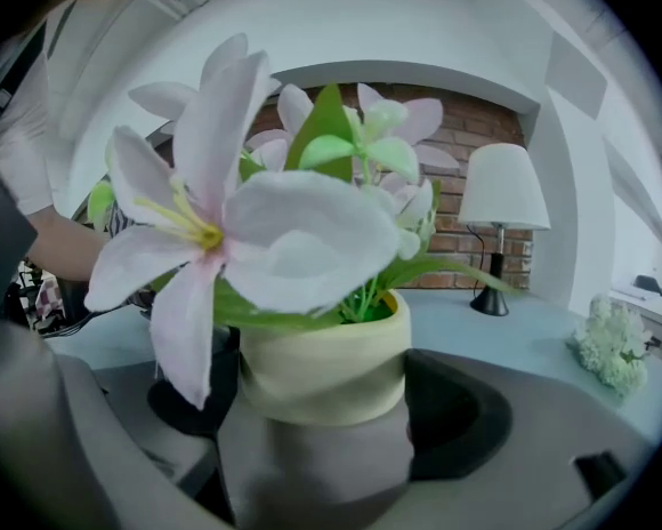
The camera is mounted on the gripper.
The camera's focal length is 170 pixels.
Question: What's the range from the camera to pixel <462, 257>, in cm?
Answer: Roughly 46.7 cm.

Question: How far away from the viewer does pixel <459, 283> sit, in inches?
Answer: Roughly 18.8 in.

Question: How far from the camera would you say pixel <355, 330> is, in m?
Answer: Roughly 0.063 m.

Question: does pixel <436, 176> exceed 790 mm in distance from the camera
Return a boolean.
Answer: False

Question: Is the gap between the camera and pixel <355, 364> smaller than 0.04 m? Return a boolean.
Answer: False

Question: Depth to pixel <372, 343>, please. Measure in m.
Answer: Roughly 0.064 m.

